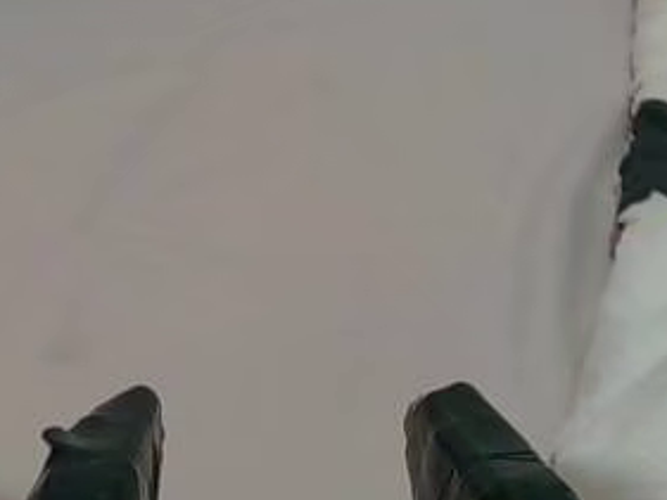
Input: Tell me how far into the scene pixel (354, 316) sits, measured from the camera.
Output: approx. 0.609 m
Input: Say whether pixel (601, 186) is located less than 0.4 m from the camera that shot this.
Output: no
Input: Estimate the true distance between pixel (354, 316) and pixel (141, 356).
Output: approx. 0.134 m
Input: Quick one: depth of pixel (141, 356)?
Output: approx. 0.585 m
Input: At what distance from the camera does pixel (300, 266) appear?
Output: approx. 0.647 m
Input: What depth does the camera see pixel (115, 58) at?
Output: approx. 0.870 m
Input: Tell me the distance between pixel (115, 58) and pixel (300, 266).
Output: approx. 0.339 m
